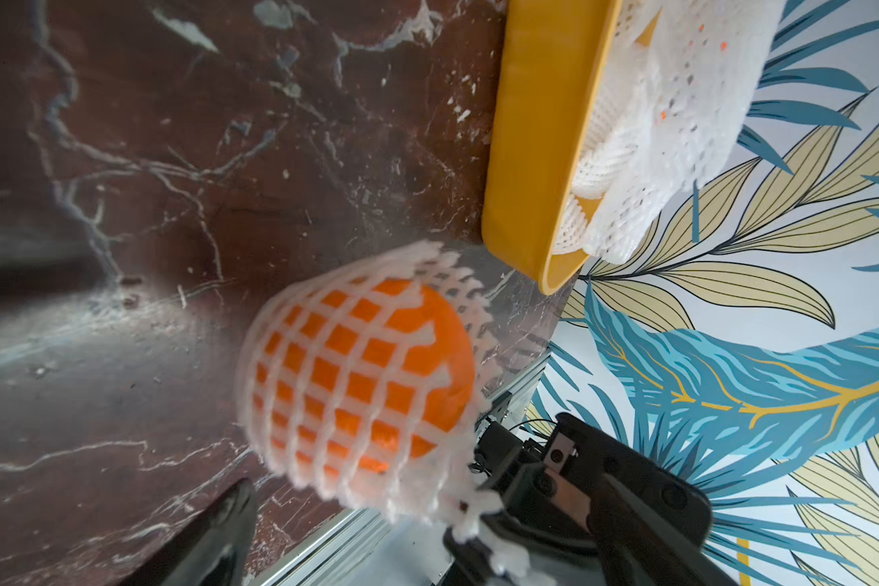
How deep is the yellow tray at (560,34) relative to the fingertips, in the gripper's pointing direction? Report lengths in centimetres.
14.3 centimetres.

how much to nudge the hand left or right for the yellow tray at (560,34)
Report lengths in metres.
Right by 0.068 metres.

